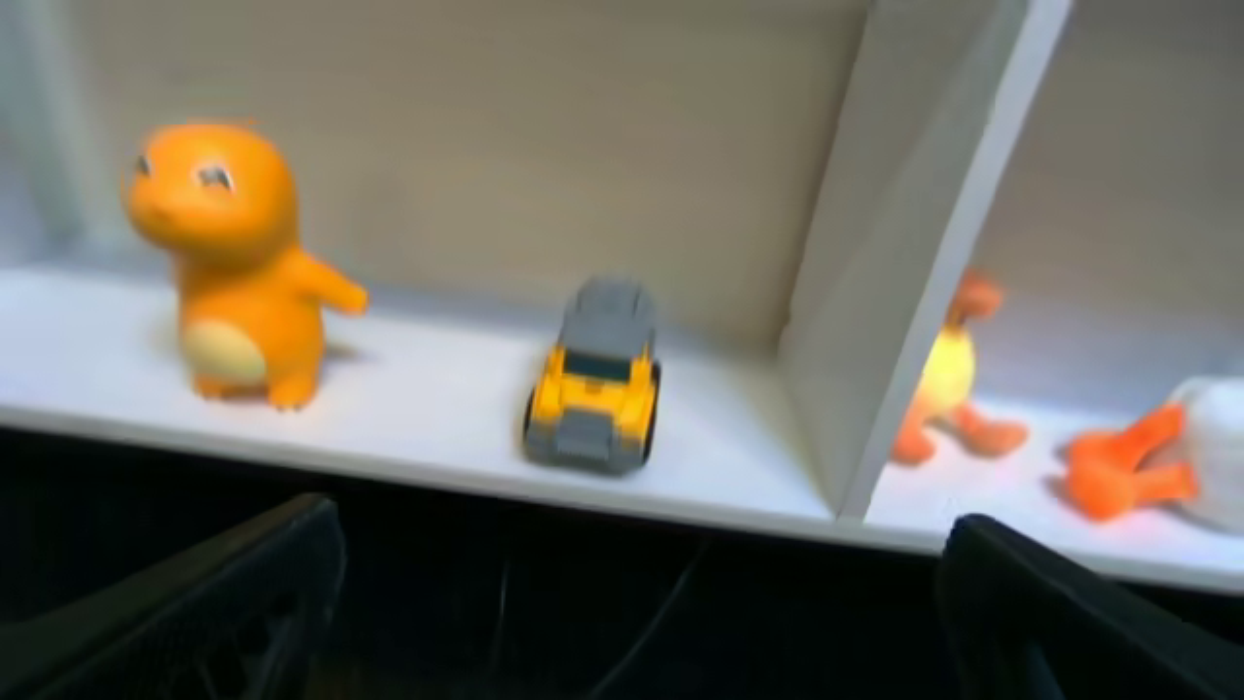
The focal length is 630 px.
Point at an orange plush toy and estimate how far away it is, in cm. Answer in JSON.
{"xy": [208, 197], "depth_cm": 26.0}
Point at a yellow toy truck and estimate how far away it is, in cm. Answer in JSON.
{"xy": [589, 419], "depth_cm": 28.9}
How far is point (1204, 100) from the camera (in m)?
0.348
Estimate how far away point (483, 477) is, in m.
0.302
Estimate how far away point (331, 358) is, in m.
0.378
